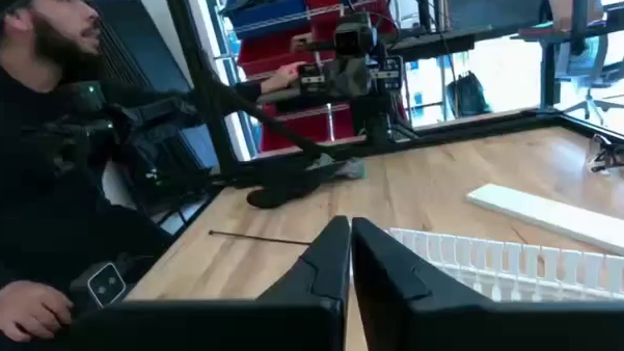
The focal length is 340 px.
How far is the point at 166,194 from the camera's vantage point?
90.7 cm

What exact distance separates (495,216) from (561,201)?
0.276 ft

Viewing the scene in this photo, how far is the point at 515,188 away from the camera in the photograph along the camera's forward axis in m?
0.46

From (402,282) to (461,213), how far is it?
407mm

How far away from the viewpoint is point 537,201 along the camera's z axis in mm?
414

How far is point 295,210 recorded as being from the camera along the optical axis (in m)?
0.56

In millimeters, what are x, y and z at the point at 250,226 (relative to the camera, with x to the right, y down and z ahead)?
(-97, 81, 538)

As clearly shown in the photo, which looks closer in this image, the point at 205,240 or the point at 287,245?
the point at 287,245

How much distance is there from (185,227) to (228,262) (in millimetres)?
186

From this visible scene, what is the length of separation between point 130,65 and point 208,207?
2.052 feet

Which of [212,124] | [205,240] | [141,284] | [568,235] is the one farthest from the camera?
[212,124]

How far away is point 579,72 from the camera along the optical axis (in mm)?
2006

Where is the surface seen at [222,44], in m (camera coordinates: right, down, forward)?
(-0.524, -0.773, 1.993)

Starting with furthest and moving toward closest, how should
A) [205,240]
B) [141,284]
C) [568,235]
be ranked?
[205,240] → [141,284] → [568,235]

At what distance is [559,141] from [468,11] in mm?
1985

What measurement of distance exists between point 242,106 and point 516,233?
0.55 m

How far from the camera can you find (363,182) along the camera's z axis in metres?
0.60

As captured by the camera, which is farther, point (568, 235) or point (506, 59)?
point (506, 59)

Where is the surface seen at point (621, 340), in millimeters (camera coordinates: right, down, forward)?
(34, 18, 36)

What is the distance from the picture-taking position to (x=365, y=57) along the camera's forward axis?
0.56 m

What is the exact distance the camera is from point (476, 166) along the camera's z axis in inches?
21.75

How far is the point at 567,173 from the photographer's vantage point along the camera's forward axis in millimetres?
461

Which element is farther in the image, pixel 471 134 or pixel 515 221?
pixel 471 134
